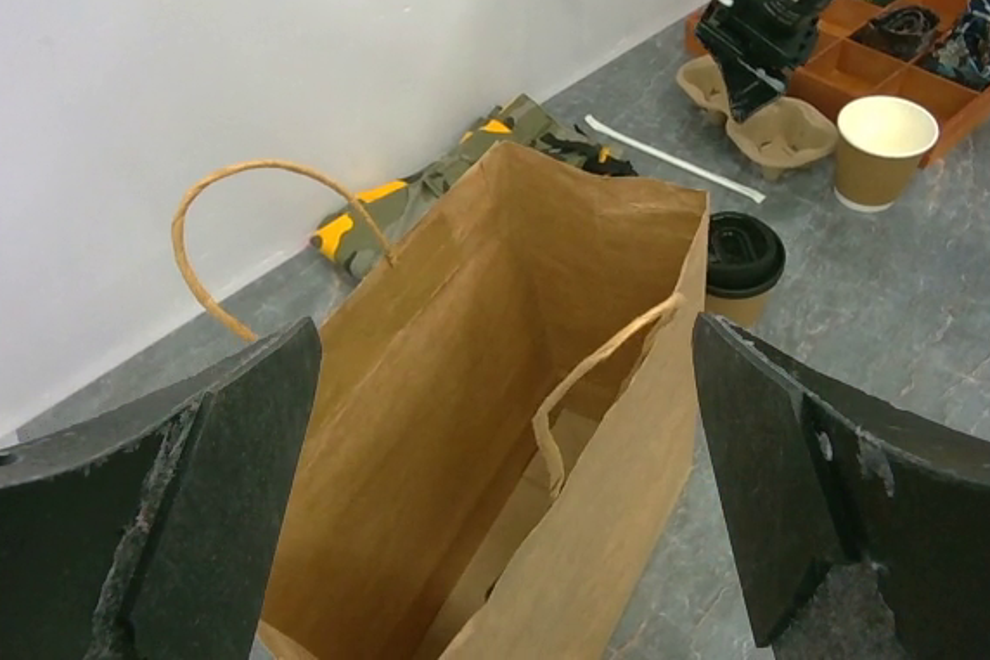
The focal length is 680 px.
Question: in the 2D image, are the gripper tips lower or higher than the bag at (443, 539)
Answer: Higher

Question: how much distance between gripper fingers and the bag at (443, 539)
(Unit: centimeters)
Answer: About 38.0 cm

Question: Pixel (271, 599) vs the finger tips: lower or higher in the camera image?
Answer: Lower

